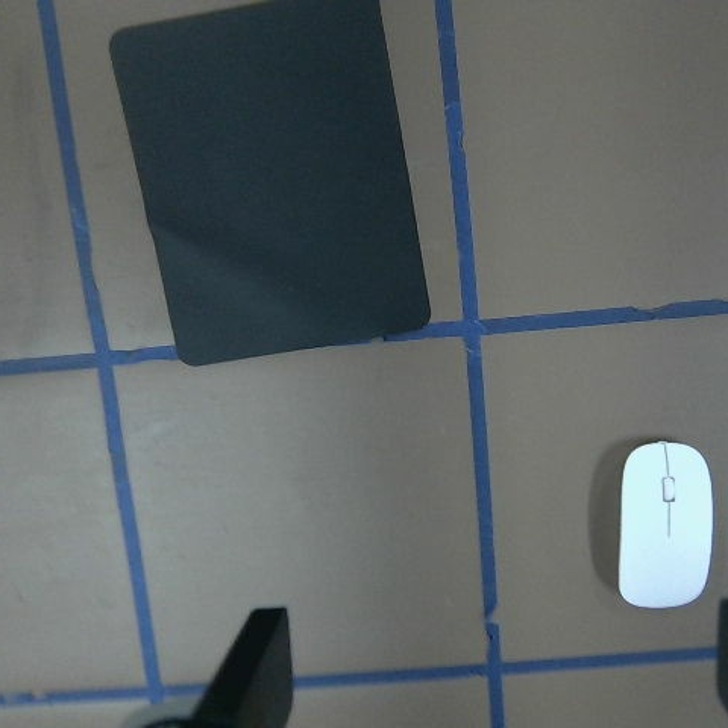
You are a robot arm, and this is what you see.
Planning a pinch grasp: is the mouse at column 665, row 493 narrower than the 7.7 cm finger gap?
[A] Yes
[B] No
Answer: [A]
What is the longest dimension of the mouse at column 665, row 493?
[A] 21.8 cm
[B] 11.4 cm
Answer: [B]
